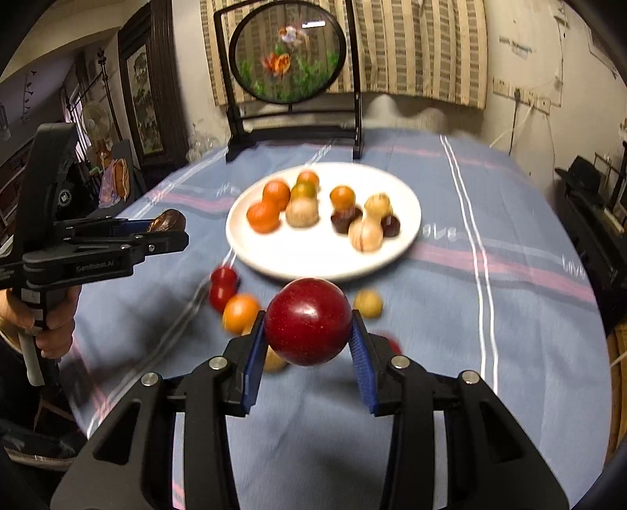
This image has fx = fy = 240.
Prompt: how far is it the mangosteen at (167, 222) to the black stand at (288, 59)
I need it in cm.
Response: The mangosteen at (167, 222) and the black stand at (288, 59) sit about 51.0 cm from each other.

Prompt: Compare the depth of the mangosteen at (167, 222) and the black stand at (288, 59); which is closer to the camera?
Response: Between the mangosteen at (167, 222) and the black stand at (288, 59), the one closer to the camera is the mangosteen.

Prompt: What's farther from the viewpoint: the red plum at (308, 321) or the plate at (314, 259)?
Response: In this photo, of the red plum at (308, 321) and the plate at (314, 259), the more distant one is the plate.

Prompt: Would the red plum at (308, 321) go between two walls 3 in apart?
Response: yes

